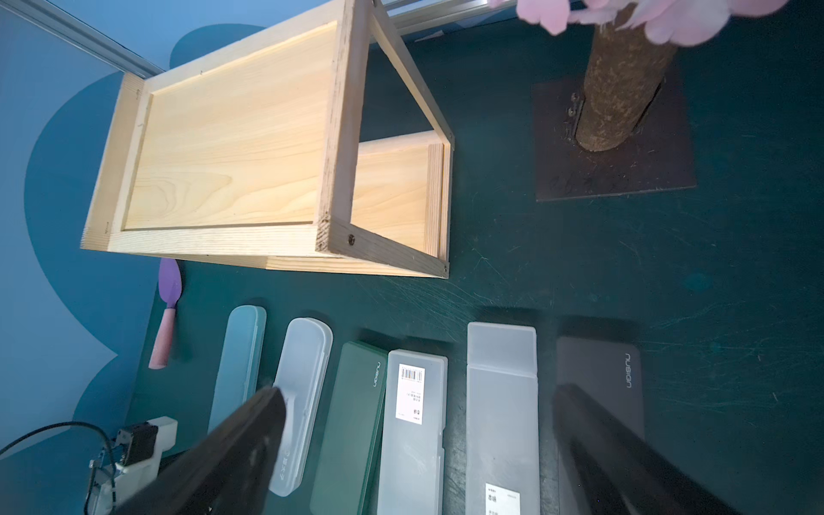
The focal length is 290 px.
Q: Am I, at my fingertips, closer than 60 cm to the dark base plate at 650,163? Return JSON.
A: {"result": true}
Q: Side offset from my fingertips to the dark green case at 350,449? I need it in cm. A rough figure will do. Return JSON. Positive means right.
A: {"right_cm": -8}
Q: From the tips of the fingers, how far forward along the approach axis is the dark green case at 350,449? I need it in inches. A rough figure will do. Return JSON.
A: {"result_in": 6}
